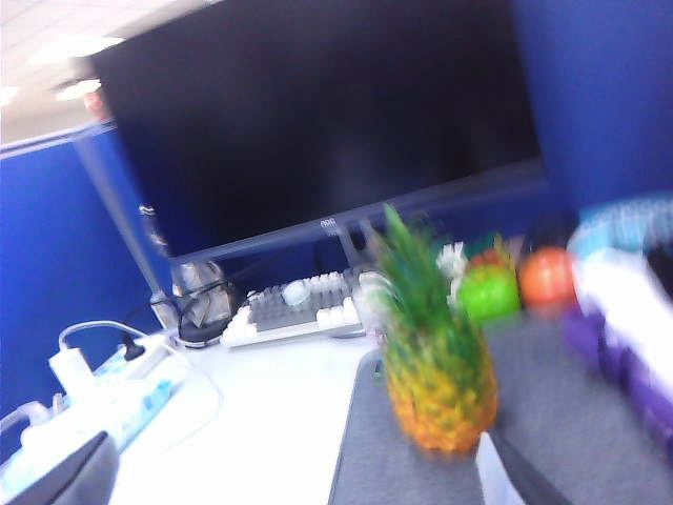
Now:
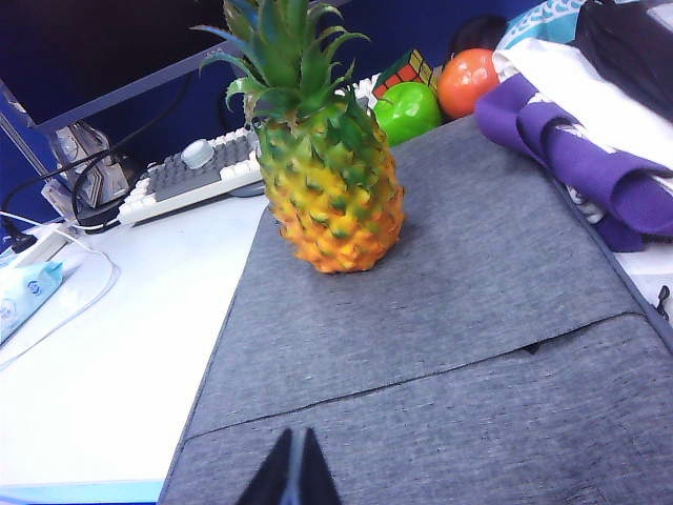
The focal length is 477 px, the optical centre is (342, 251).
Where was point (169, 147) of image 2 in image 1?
[270, 280]
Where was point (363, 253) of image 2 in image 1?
[465, 438]
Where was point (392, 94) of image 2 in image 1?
[478, 273]
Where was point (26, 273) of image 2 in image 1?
[143, 388]
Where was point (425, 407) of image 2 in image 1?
out of view
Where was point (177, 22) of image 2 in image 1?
[301, 196]
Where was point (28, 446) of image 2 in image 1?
out of view
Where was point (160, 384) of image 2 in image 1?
out of view
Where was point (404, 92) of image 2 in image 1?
[489, 275]
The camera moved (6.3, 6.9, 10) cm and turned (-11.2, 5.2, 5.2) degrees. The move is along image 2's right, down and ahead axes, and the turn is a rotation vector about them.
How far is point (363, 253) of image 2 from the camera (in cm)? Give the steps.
Same point in image 1: (465, 438)
Lens distortion: small
Without the rotation = (465, 438) rotated by (11.2, -5.2, -5.2) degrees = (426, 325)
Parallax in y = 325 − 253 = 72 px
Pixels from centre = 325 − 251 = 74 px
Depth = (focal length × move down − pixels from centre × move ahead) / parallax = (477 × 6.9 − 74 × 10) / 72 = (3291.3 − 740) / 72 = 2551.3 / 72 = 35.4 cm
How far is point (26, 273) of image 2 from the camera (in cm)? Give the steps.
Same point in image 1: (143, 388)
Lens distortion: small
Without the rotation = (143, 388) rotated by (11.2, -5.2, -5.2) degrees = (109, 314)
Parallax in x = 109 − 26 = 83 px
Pixels from centre = 109 − 342 = -233 px
Depth = (focal length × move right − pixels from centre × move ahead) / parallax = (477 × 6.3 − (-233) × 10) / 83 = (3005.1 − (-2330)) / 83 = 5335.1 / 83 = 64.3 cm
